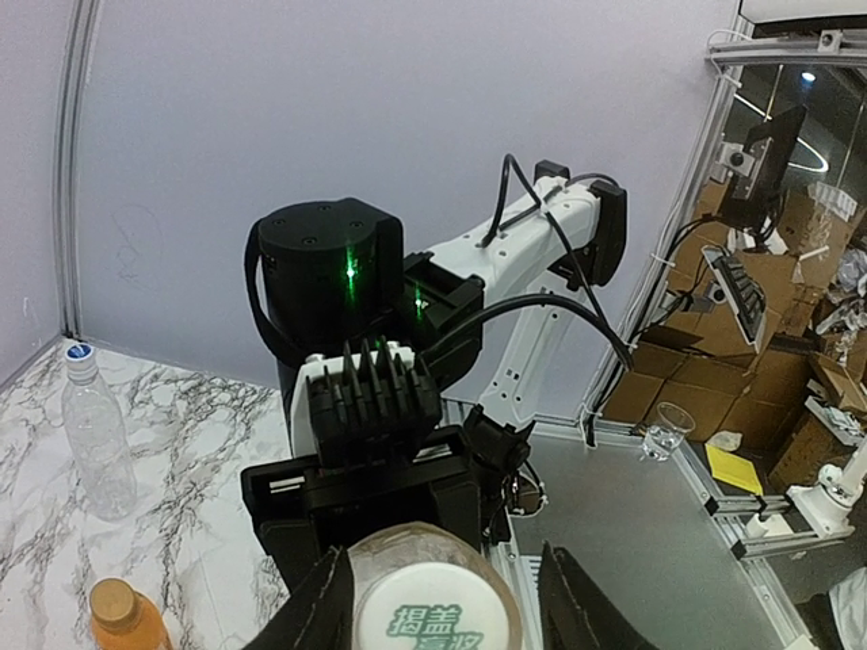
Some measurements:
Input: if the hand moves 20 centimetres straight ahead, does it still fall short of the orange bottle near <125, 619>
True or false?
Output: false
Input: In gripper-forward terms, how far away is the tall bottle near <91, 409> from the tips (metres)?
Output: ~0.22 metres
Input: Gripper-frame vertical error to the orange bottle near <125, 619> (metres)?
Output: 0.20 metres down
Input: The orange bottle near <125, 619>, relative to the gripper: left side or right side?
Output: left
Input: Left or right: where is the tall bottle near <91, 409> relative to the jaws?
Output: left
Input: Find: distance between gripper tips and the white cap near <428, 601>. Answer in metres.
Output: ~0.02 metres
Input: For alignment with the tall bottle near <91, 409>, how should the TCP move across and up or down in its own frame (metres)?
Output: 0.33 metres left, 0.12 metres down
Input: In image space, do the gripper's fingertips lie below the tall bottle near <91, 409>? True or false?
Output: true
